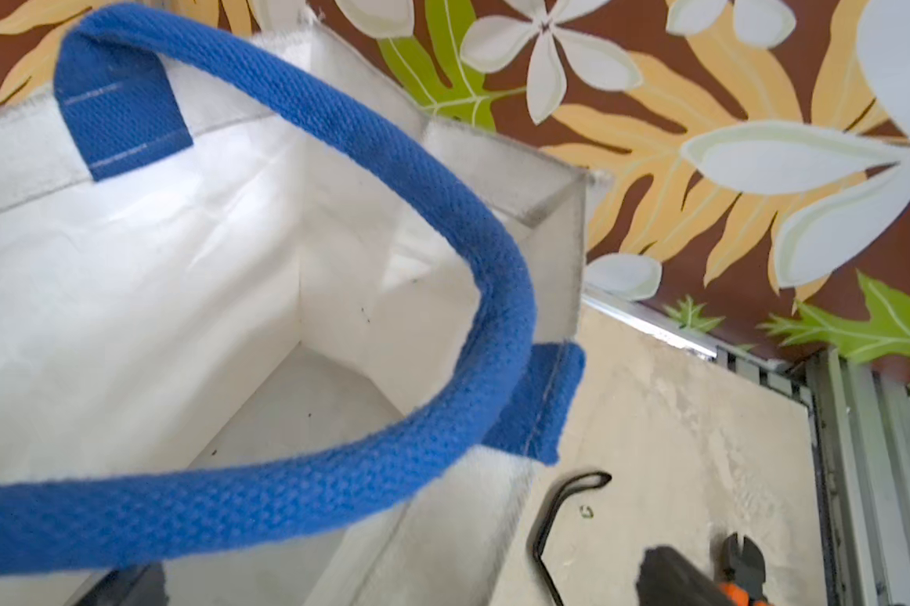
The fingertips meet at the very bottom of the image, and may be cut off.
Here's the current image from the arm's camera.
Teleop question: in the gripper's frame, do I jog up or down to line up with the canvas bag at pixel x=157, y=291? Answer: Down
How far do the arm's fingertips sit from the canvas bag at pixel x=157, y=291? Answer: Approximately 7.2in
